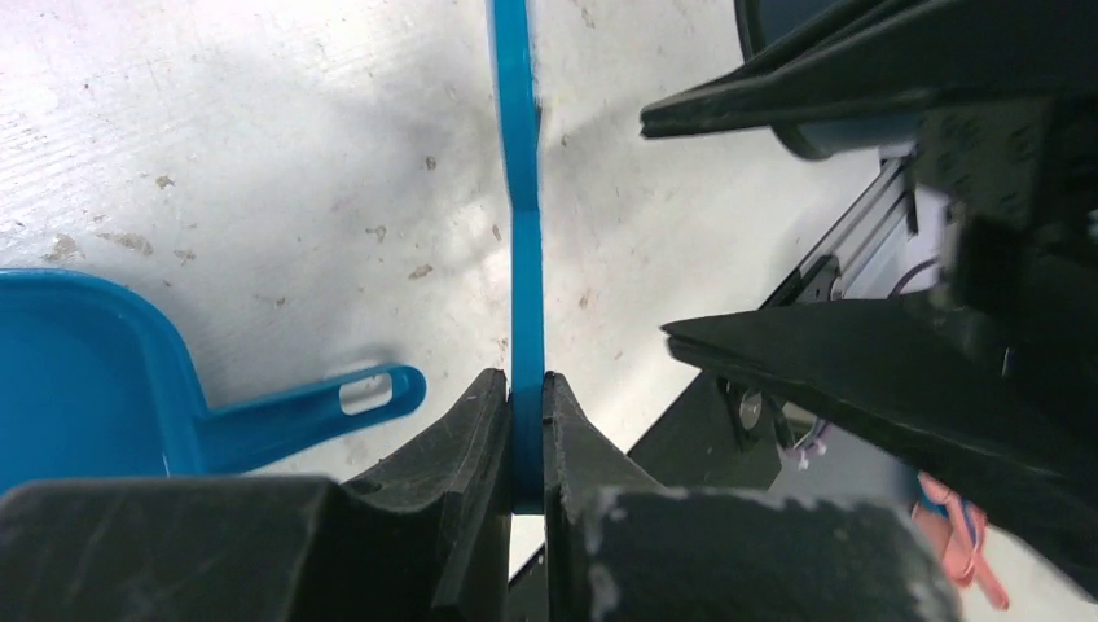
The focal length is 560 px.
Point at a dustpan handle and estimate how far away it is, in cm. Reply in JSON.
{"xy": [253, 433], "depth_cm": 17.8}
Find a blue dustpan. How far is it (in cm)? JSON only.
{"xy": [108, 415], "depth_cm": 16.4}
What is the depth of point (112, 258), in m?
0.16
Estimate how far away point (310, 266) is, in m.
0.20
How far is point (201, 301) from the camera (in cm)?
18.0
